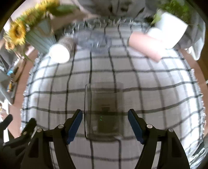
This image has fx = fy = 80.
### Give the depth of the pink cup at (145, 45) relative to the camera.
Roughly 171 mm.

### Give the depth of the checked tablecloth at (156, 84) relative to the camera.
Roughly 172 mm.

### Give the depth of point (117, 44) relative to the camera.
Roughly 238 mm.

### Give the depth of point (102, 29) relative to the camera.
Roughly 287 mm.

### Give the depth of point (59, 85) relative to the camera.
Roughly 196 mm.

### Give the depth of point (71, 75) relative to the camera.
Roughly 205 mm.

